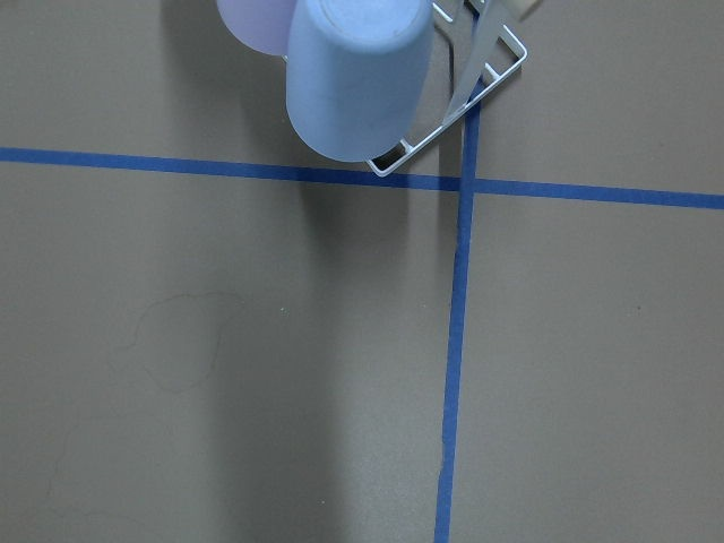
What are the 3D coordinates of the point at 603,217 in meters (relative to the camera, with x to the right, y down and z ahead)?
(0.173, -0.037, 0.374)

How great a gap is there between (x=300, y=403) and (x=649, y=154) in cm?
30.8

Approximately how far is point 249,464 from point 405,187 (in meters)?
0.23

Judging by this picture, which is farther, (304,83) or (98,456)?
(98,456)

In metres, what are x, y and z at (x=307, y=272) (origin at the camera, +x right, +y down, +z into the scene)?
(-0.039, 0.002, 0.373)

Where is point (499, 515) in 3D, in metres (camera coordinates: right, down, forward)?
(0.099, 0.178, 0.377)

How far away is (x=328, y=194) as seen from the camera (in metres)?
0.37

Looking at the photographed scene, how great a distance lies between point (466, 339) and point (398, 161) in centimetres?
13.8

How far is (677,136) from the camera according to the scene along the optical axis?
0.37m

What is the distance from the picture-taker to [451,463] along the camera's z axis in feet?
1.24

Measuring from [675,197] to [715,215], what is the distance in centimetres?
3.1

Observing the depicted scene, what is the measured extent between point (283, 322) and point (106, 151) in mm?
178

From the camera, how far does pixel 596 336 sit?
37.5cm

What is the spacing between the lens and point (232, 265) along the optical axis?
37.4cm

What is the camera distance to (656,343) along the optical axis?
14.72 inches

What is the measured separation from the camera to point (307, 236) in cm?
37.3

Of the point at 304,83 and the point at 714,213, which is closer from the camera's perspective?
the point at 304,83

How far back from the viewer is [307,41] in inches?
9.61

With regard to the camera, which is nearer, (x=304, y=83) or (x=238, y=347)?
(x=304, y=83)

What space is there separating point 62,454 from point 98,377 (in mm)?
62

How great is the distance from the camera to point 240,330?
1.232 ft
